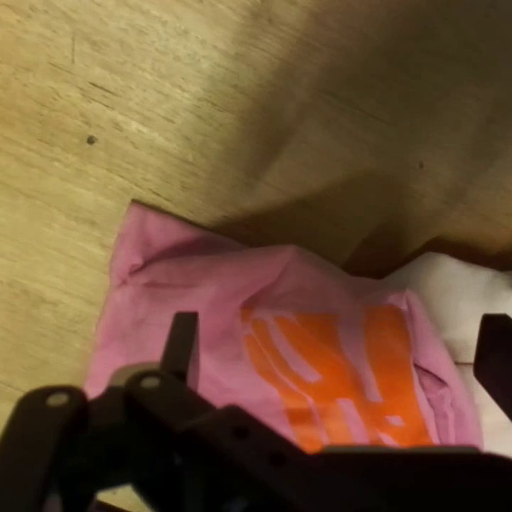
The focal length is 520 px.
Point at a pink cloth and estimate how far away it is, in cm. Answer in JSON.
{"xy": [326, 358], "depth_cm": 20.2}
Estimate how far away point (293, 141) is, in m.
0.235
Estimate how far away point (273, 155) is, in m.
0.238
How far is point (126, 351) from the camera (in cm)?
26.2
